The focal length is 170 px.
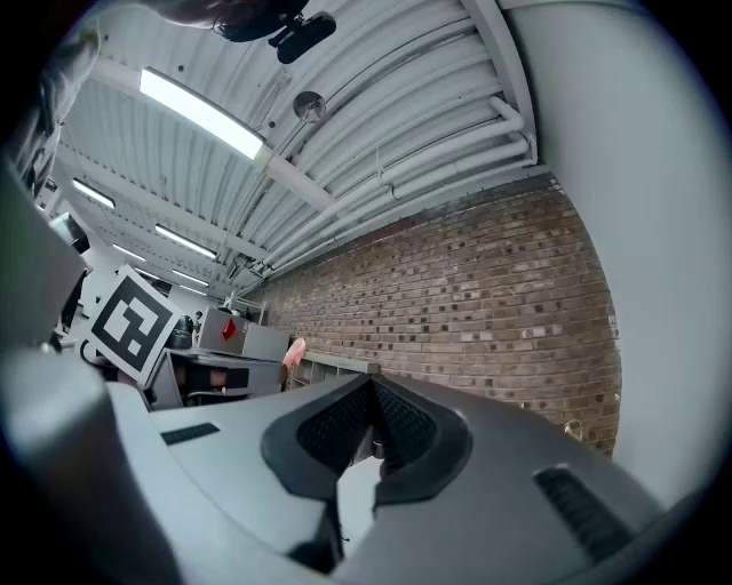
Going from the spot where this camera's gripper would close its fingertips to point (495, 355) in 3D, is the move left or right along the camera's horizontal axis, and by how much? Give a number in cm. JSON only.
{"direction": "right", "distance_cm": 65.5}

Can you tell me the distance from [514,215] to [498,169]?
345 millimetres

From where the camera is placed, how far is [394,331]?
46.01 inches

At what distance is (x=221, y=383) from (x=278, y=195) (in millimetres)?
2303

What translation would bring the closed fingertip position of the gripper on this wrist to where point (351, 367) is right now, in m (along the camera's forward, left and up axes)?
(0.998, 0.108, -0.463)

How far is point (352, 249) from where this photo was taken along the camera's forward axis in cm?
183.1

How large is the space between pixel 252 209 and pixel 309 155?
1281 millimetres

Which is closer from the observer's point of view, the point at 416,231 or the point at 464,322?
the point at 464,322

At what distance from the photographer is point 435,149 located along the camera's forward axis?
2.884ft

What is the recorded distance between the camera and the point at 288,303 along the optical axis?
2367mm

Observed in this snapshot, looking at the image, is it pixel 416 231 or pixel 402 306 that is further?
pixel 416 231

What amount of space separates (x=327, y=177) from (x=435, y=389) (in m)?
1.97

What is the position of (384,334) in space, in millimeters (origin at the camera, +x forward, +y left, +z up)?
(1209, -115, -310)

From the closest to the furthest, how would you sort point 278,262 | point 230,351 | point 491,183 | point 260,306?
point 491,183, point 230,351, point 278,262, point 260,306

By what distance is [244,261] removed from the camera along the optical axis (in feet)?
10.23

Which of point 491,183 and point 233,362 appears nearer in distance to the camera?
point 233,362

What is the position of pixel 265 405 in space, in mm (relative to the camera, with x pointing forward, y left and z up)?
(62, 46, -51)

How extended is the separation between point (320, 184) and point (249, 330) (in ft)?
5.58

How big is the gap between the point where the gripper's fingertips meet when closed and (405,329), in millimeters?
1065

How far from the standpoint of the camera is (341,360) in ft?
3.91

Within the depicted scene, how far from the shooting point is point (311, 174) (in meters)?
1.54

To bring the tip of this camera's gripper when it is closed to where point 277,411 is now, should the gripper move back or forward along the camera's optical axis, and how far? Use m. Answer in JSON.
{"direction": "back", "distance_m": 0.048}

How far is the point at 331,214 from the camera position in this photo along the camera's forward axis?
1.50 meters

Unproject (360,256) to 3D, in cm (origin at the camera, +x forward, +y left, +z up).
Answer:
(169.9, 7.8, 34.4)

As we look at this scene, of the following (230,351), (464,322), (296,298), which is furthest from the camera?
(296,298)

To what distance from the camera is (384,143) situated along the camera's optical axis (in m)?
1.20

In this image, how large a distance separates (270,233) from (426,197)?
2.38 m
